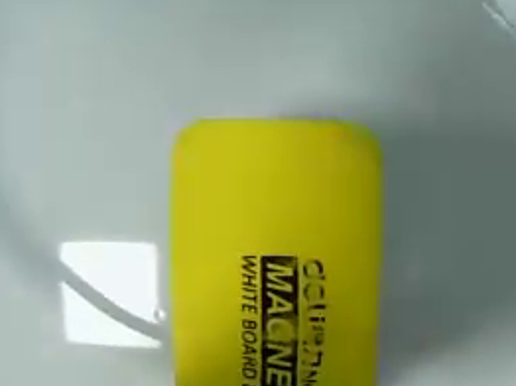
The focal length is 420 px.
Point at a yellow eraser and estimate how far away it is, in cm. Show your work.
Pixel: (272, 195)
Opposite edges: (172, 326), (375, 326)
Span in the image = 375 - 172 = 203 px
Actual span: about 4.4 cm
Distance = focal length * actual span / span in the image = 420 * 4.4 / 203 = 9.1 cm
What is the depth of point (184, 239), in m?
0.085
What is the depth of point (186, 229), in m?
0.085
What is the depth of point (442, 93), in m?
0.146
